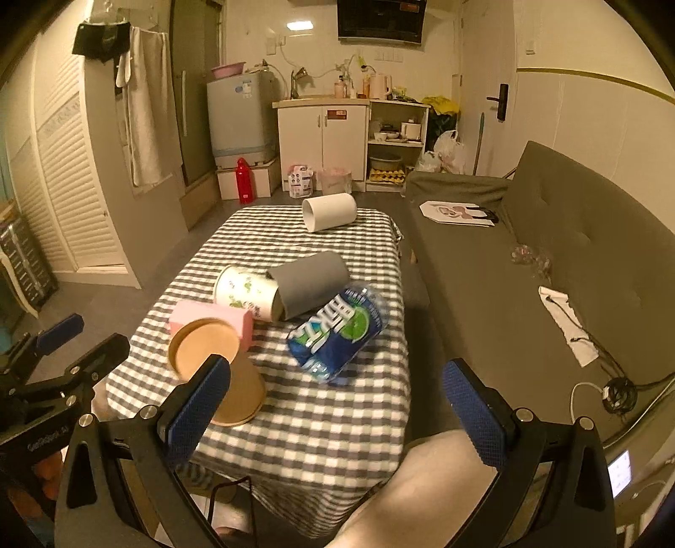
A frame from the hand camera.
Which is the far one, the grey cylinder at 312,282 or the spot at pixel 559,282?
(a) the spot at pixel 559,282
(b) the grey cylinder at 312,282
(a) the spot at pixel 559,282
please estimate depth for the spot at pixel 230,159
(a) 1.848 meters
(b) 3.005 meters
(a) 1.848 meters
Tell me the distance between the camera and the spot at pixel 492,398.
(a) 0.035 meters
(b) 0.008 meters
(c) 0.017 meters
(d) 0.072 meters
(d) 0.072 meters
